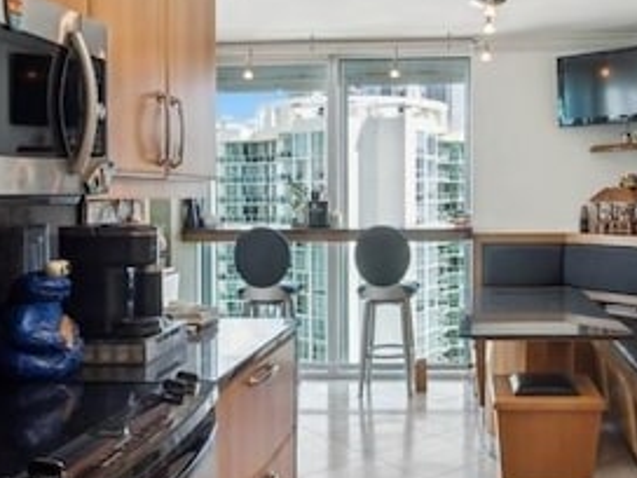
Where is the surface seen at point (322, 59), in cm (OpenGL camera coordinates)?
(4, 131, -509)

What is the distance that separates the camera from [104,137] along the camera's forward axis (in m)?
1.75

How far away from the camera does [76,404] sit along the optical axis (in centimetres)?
167

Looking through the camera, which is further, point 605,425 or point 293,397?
point 605,425

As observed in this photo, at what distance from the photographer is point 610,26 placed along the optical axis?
4.38m

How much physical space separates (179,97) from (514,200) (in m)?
3.11

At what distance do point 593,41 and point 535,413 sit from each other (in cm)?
291

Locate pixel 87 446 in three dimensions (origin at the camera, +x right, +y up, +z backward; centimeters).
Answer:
(-41, -37, -139)

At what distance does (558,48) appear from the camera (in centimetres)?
470

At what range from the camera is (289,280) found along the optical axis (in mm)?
5199

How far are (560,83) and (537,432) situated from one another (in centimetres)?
260

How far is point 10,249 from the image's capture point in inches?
81.0

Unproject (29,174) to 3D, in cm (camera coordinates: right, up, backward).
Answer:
(-57, 14, -151)

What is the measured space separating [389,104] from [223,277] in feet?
5.87

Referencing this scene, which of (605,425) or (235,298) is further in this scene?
(235,298)

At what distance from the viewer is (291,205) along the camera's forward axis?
5.17 metres

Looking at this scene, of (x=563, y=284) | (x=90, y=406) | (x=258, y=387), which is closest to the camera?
(x=90, y=406)

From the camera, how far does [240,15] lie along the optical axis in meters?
4.36

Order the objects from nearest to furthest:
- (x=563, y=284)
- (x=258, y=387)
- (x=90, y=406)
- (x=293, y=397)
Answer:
1. (x=90, y=406)
2. (x=258, y=387)
3. (x=293, y=397)
4. (x=563, y=284)

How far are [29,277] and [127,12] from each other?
0.76 metres

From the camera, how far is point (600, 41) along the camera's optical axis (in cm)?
462

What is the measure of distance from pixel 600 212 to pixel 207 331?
123 inches

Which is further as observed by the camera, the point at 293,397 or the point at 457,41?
the point at 457,41
